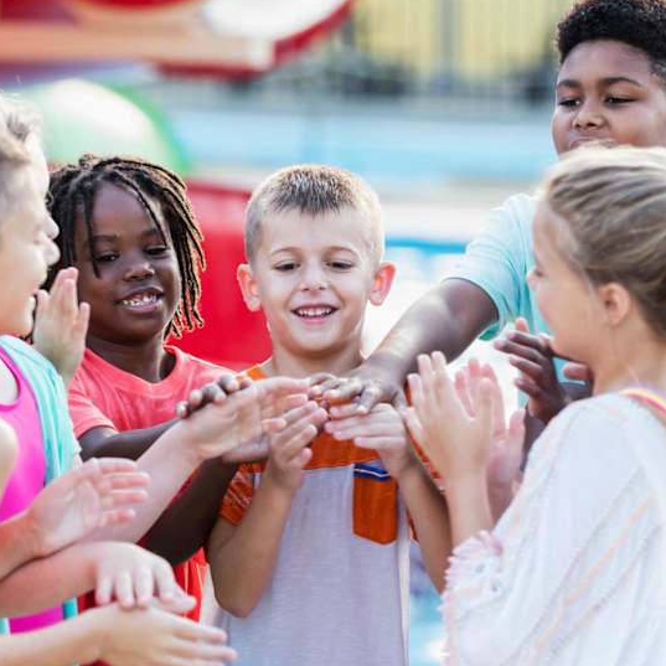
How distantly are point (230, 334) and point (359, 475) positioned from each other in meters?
3.93

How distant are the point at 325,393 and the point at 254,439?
18 centimetres

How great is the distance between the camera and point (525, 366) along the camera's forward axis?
150 inches

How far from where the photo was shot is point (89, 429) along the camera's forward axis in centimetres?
417

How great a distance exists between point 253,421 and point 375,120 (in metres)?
25.8

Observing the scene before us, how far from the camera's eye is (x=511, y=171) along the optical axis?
2633 cm

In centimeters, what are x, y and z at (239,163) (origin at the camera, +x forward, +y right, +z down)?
(2621, -90, -164)

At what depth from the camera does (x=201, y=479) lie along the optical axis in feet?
13.1

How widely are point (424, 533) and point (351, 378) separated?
0.25 m

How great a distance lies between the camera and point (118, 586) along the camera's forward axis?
3256 mm

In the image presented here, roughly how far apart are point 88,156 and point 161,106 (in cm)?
2486

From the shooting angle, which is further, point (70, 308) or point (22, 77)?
point (22, 77)

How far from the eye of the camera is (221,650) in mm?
3169

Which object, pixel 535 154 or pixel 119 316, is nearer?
pixel 119 316

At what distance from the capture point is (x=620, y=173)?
11.3 ft

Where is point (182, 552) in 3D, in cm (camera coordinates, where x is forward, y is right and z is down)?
(411, -23, 33)

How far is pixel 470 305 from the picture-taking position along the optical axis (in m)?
4.54

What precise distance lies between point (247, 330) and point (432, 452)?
4.50 metres

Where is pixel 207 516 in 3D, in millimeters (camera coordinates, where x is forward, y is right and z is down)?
(4054, -187, 274)

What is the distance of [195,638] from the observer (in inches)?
126

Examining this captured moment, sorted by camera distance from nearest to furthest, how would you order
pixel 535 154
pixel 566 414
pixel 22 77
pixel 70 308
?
pixel 566 414
pixel 70 308
pixel 22 77
pixel 535 154

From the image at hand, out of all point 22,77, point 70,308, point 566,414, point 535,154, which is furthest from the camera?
point 535,154

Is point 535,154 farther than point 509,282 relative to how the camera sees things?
Yes
